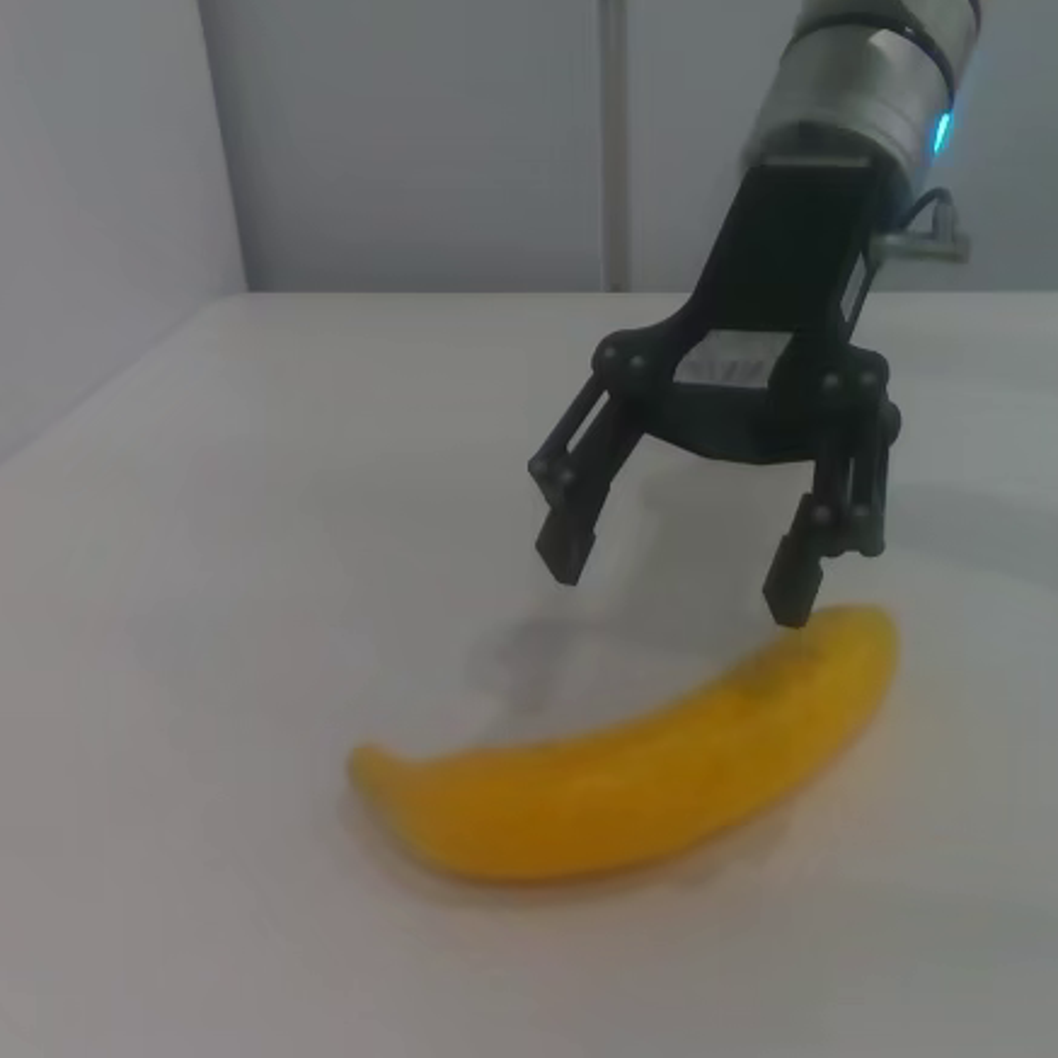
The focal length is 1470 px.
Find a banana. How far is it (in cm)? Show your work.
Position in the image: (637, 771)
Edges: (398, 838), (883, 694)
Size in pixels = √((883 - 398)² + (838 - 694)²) = 506 px
True size ≈ 15.2 cm
Distance = focal length × true size / size in pixels = 1470 × 15.2 / 506 = 44.2 cm
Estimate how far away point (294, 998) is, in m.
0.381
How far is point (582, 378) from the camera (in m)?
0.752
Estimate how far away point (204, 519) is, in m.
0.644
